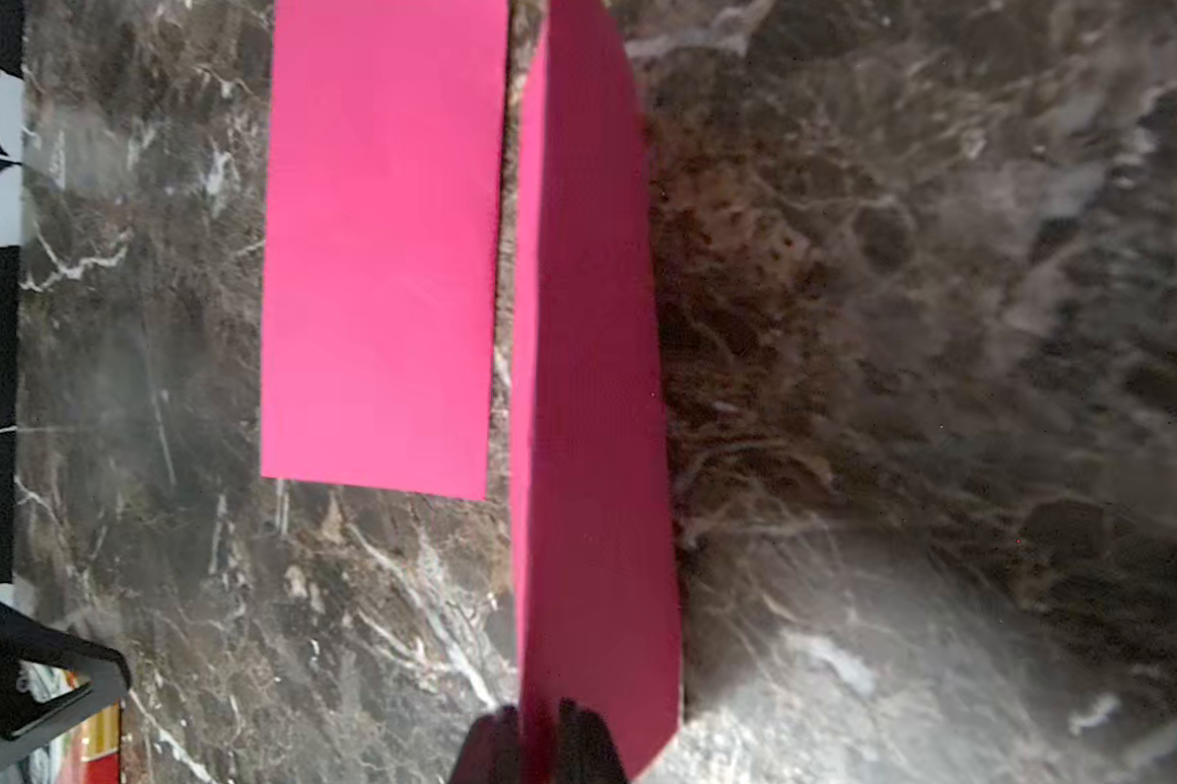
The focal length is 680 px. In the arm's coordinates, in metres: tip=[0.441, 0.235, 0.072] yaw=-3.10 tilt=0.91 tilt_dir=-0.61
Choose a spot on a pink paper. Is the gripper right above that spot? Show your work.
Pink paper: pixel (390, 59)
Spot straight below the gripper: (647, 679)
Error right in the image: about -0.076 m
Error up in the image: about 0.121 m
Image right, in the arm's axes = (cos(yaw), sin(yaw)) = (cos(-3.10), sin(-3.10)) = (-0.999, -0.042)
Image up, in the arm's axes = (-sin(yaw), cos(yaw)) = (0.042, -0.999)
Move = error right * image right + error up * image up = -0.076 * (-0.999, -0.042) + 0.121 * (0.042, -0.999) = (0.081, -0.118) m
Target = tip + move = (0.441, 0.235) + (0.081, -0.118) = (0.522, 0.117) m
Length of the move = sqrt(0.081^2 + (-0.118)^2) = 0.143 m
Lined up (within 0.02 m)? 0.143 >= 0.02, so no
